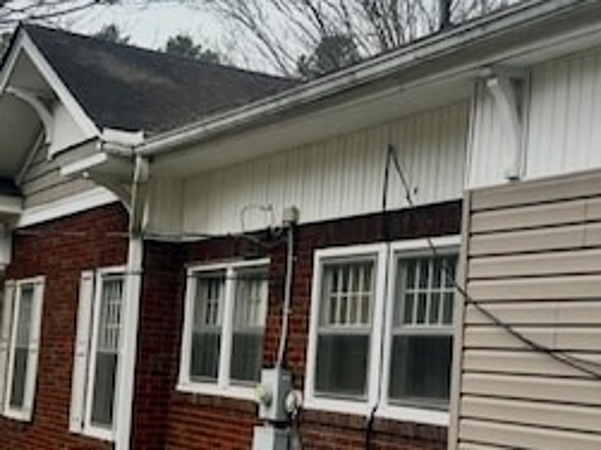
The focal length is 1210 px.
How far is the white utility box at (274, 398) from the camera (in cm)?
820.3
